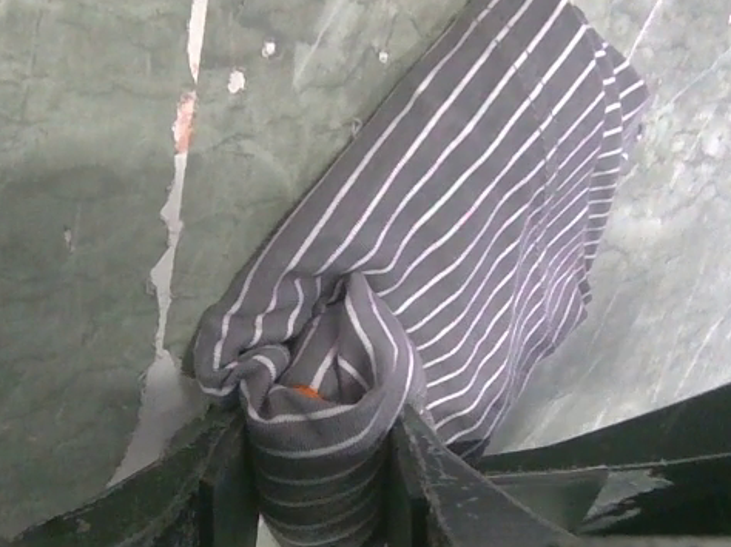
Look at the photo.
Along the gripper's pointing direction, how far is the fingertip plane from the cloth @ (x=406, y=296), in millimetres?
Roughly 22 millimetres.
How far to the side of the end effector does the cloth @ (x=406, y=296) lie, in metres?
Roughly 0.018 metres to the right.
